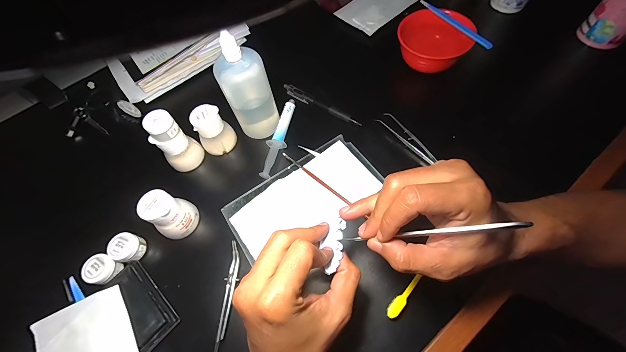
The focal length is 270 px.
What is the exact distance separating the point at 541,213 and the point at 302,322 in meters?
0.229

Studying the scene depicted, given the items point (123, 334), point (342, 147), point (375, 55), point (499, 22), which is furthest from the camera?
point (499, 22)

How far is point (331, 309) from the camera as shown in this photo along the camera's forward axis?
0.705 ft

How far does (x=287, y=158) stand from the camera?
1.266 ft

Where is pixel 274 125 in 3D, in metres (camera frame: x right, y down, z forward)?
(-0.057, -0.075, 0.403)

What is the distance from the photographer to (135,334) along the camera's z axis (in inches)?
11.19

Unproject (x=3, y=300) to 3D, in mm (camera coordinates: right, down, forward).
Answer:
(-384, 155, 336)

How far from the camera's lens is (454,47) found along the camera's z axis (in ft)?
1.367

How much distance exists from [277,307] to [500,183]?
0.466 m

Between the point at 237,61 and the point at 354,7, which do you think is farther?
the point at 354,7

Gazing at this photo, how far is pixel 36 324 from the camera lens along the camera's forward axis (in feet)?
0.954

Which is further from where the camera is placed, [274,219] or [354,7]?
[354,7]

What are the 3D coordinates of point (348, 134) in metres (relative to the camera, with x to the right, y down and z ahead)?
(0.052, -0.061, 0.398)

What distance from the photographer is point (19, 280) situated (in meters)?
0.336

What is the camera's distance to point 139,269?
1.073 feet

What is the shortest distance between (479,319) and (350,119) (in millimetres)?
289

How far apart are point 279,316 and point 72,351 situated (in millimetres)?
262

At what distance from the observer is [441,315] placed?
0.944 ft

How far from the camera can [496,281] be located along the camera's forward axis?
0.297 meters

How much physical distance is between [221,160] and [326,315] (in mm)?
321

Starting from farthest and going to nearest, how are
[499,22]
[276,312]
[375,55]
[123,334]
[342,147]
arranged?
[499,22]
[375,55]
[342,147]
[123,334]
[276,312]

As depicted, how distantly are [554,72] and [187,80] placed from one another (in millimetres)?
727

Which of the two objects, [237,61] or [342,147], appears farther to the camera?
[342,147]
